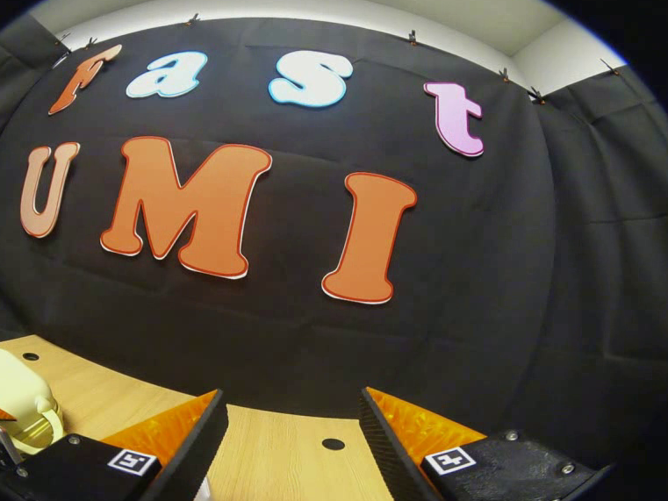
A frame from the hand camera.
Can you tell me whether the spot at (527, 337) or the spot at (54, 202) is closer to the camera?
The spot at (54, 202)
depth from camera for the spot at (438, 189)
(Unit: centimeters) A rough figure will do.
62 centimetres
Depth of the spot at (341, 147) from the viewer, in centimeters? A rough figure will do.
59 centimetres
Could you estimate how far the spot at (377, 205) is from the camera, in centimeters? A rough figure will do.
60 centimetres
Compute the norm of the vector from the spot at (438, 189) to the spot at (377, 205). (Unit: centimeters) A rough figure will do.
16 centimetres
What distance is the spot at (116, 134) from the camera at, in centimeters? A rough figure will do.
50 centimetres
